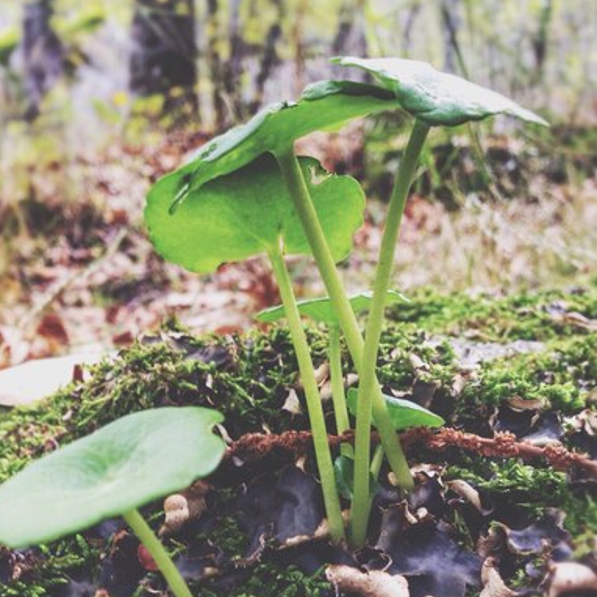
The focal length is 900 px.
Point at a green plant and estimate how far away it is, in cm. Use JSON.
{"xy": [316, 230], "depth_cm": 14.1}
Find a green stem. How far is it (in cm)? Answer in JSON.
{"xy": [375, 336], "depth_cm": 14.1}
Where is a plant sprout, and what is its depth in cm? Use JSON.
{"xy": [428, 113], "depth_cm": 11.8}
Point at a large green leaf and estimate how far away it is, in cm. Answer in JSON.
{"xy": [100, 475], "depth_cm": 13.0}
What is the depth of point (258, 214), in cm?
15.0
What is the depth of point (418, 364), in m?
0.187
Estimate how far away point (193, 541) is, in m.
0.168
